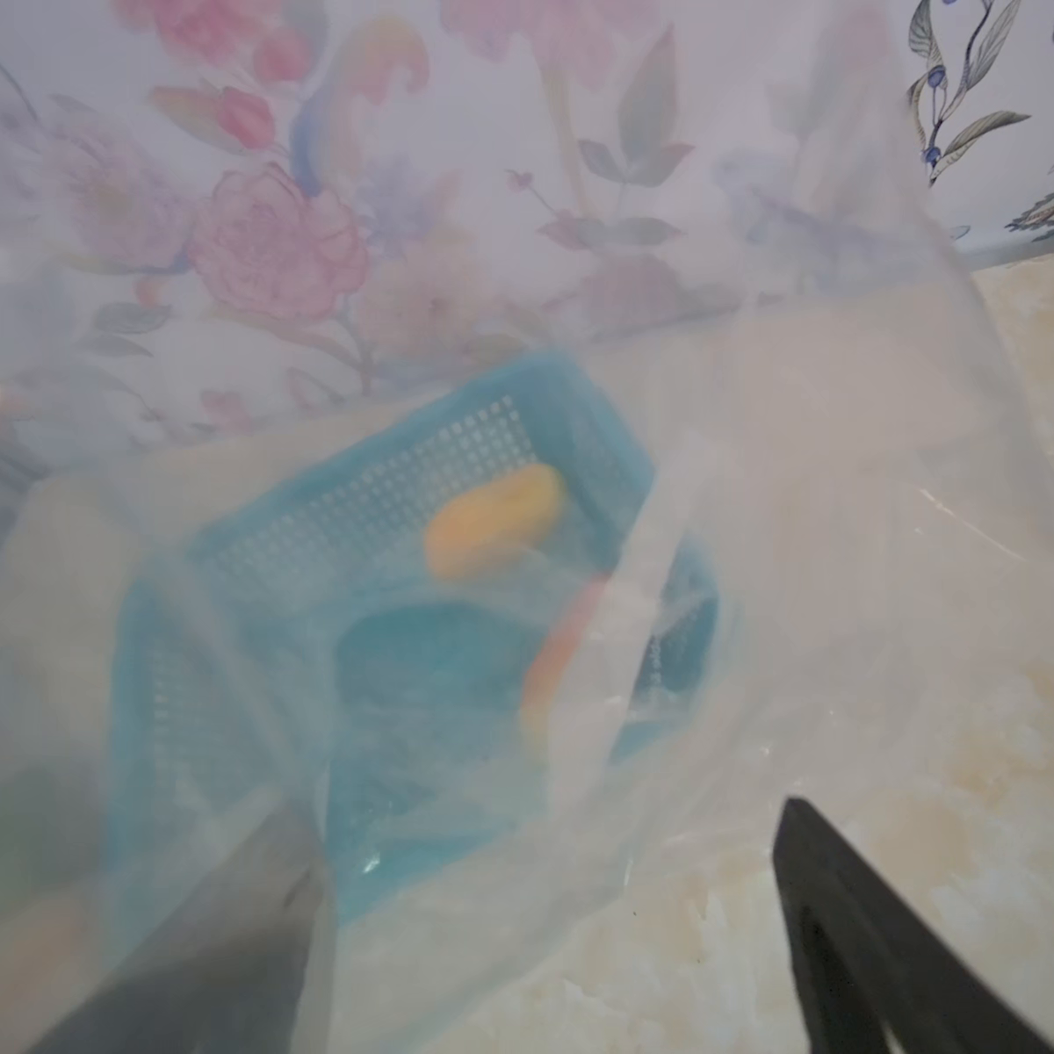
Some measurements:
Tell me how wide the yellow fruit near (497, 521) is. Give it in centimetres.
About 6cm
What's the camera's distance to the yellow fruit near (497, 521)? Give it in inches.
About 18in
